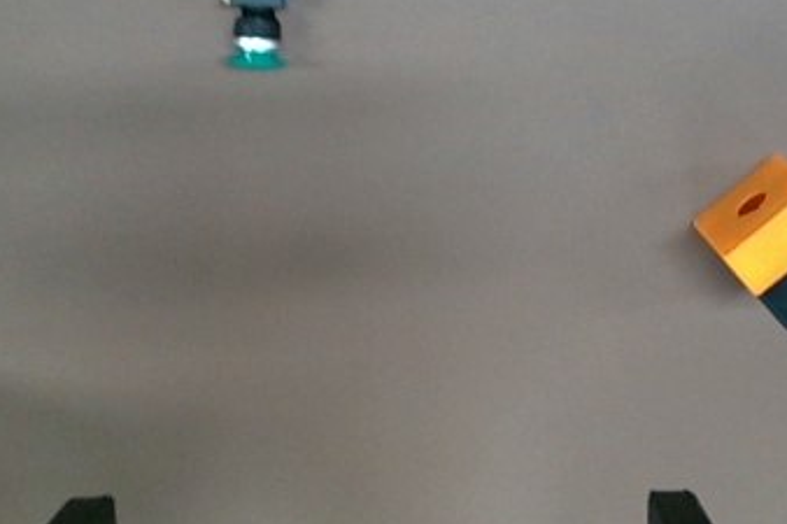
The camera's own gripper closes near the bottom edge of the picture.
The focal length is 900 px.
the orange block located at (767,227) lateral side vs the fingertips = right
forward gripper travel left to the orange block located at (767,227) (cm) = 36.6
